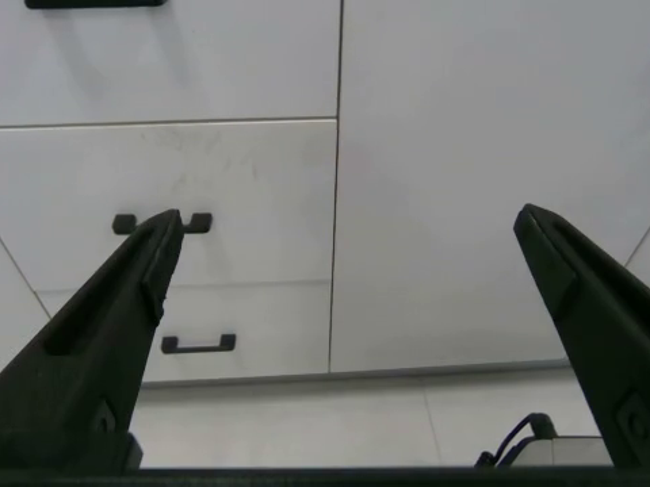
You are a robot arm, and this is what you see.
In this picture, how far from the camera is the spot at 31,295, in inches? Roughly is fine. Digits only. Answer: 21
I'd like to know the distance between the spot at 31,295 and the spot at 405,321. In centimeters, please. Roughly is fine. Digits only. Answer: 49
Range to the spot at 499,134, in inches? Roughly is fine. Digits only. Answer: 17
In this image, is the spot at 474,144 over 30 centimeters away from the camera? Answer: Yes
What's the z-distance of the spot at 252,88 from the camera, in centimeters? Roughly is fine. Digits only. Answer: 39
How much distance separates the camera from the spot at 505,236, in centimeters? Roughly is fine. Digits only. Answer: 53
